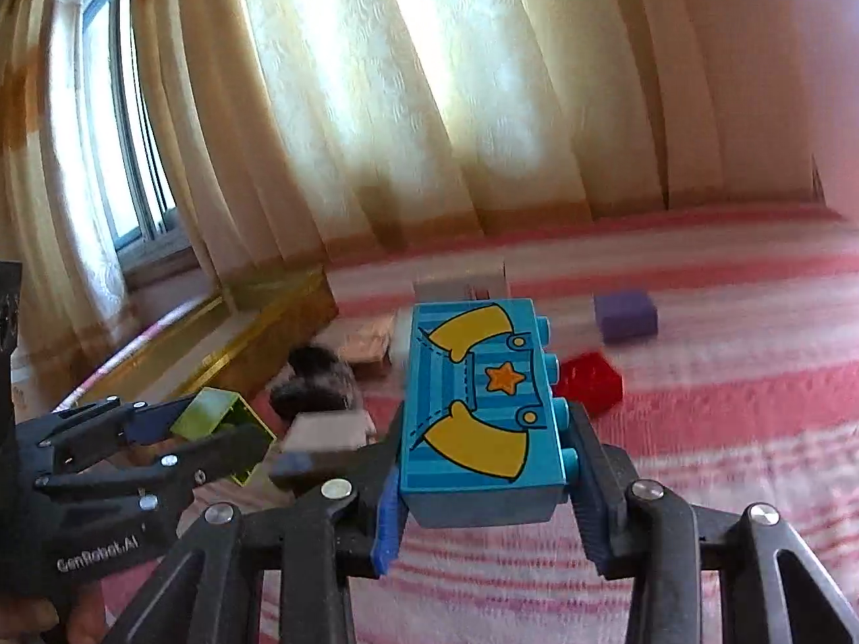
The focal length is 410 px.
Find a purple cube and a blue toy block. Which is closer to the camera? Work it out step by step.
Purple cube: at (624, 315), depth ≈ 25.8 cm
Blue toy block: at (481, 458), depth ≈ 9.0 cm
Depths: 9.0 < 25.8
Answer: blue toy block
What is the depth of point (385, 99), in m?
0.476
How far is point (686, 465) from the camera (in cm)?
16.0
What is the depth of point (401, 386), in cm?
26.9
